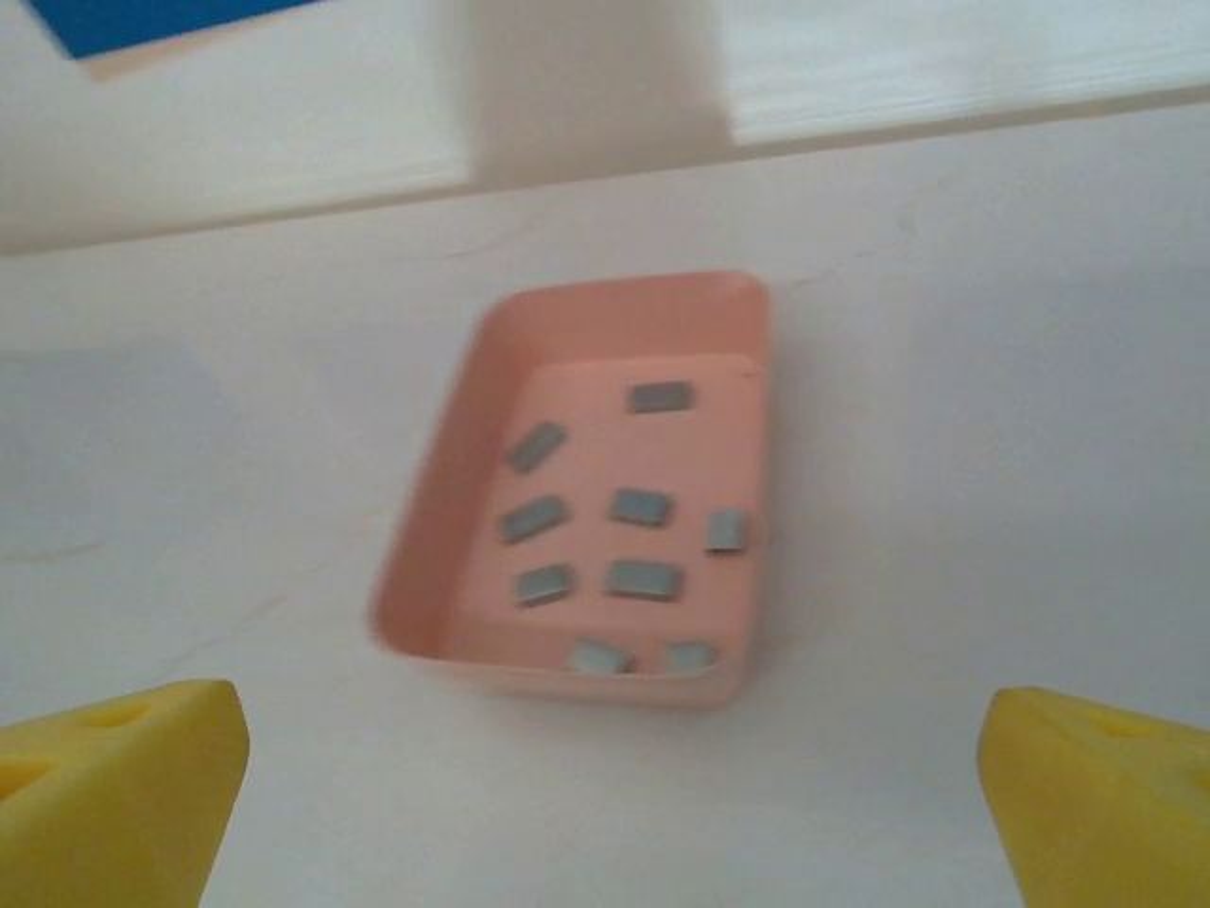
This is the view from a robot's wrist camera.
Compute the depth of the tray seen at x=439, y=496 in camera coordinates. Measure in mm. The camera is 296 mm from the tray seen at x=439, y=496.
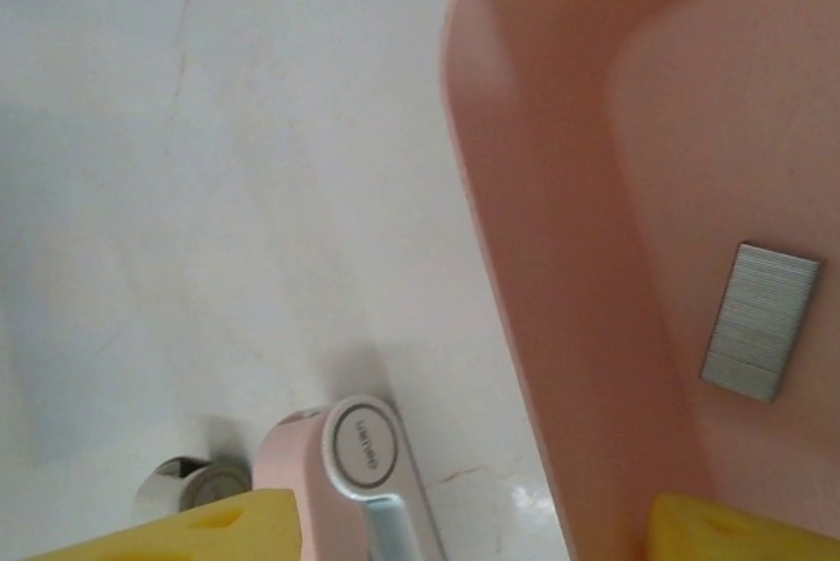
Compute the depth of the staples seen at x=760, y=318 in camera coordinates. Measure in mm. The camera is 103 mm from the staples seen at x=760, y=318.
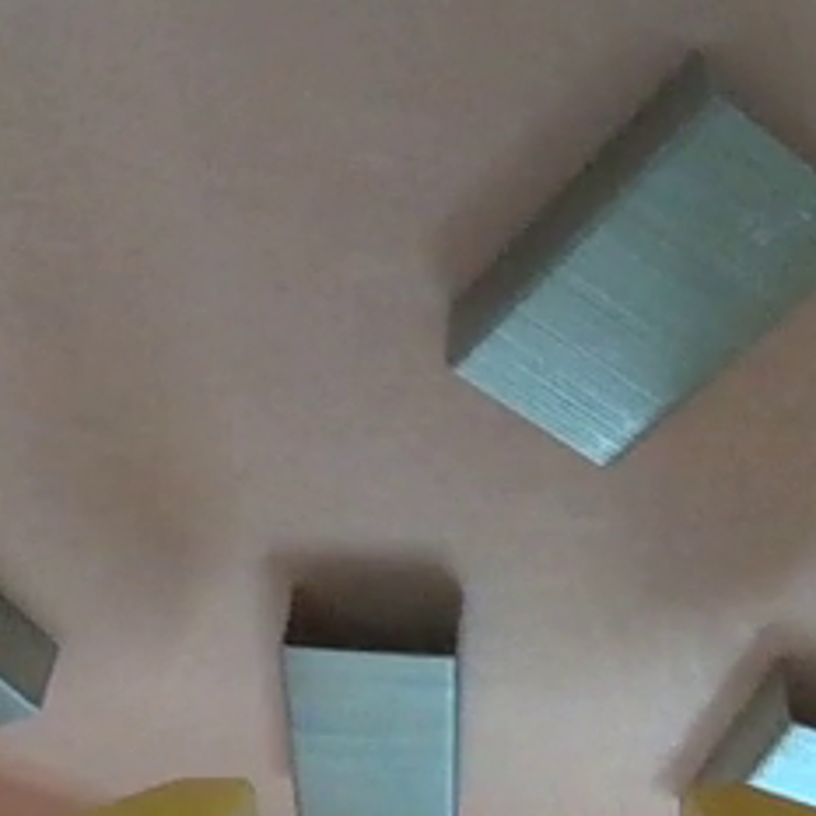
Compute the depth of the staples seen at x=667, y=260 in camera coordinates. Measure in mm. The camera is 76 mm from the staples seen at x=667, y=260.
